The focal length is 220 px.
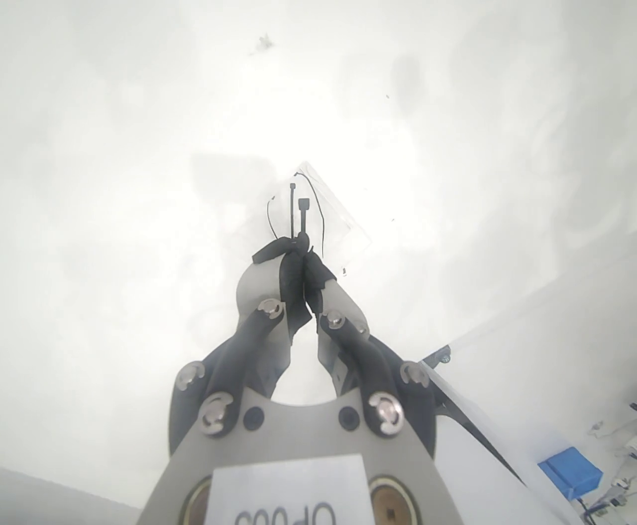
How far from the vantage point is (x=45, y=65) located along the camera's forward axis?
0.497 ft

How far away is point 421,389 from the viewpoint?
69mm

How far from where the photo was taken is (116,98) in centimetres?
16.4

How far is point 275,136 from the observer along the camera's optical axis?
0.19 metres

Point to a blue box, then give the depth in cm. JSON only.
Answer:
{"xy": [569, 472], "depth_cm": 221.0}

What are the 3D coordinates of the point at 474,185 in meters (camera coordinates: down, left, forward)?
(-0.083, -0.185, 0.244)

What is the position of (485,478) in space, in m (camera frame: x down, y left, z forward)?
(0.268, -0.220, 0.272)

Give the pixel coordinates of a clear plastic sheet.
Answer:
[343, 219]

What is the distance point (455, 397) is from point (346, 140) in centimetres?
50.4

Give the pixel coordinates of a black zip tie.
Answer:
(302,219)

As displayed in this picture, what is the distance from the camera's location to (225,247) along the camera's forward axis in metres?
0.22

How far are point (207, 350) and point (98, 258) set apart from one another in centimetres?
14.3

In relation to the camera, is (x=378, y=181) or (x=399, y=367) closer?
(x=399, y=367)

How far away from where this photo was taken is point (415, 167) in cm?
22.5

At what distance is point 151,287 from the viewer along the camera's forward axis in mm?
223

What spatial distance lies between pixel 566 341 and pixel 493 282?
2.05m

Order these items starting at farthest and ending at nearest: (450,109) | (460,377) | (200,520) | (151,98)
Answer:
(460,377)
(450,109)
(151,98)
(200,520)

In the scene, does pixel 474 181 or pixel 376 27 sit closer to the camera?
pixel 376 27

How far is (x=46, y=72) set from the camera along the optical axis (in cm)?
15.3

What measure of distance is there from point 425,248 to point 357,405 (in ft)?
0.80
